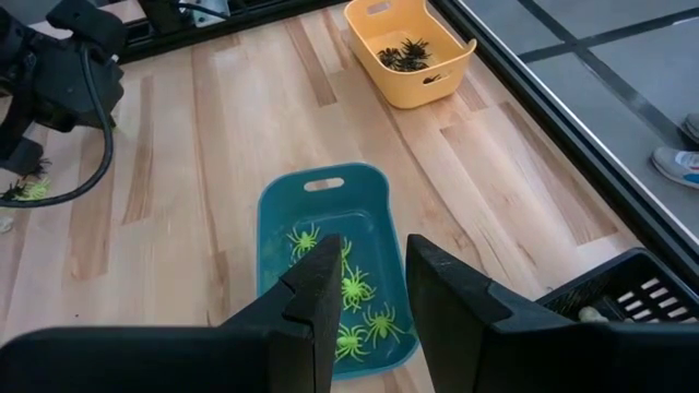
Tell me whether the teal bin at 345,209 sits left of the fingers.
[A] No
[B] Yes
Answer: [B]
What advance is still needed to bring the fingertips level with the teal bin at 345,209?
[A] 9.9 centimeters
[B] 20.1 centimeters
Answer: [B]
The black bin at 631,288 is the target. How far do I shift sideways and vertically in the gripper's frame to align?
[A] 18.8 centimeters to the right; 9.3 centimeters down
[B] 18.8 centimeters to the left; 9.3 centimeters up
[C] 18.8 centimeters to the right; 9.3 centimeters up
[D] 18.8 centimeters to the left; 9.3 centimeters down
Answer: [A]
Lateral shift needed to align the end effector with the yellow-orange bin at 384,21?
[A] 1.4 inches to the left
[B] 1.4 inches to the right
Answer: [B]
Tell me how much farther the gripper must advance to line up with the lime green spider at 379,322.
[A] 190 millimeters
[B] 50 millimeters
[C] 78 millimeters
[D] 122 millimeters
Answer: [D]
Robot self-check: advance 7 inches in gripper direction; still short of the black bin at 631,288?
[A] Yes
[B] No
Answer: [B]
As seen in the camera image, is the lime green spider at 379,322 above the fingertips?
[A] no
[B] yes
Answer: [A]
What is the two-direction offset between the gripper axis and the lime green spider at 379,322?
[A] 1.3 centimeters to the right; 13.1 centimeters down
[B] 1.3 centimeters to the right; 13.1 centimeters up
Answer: [A]
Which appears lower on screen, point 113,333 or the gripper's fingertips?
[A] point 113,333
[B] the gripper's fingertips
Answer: [A]
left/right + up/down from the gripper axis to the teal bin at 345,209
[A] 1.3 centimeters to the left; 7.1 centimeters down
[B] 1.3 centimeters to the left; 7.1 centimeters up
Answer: [A]
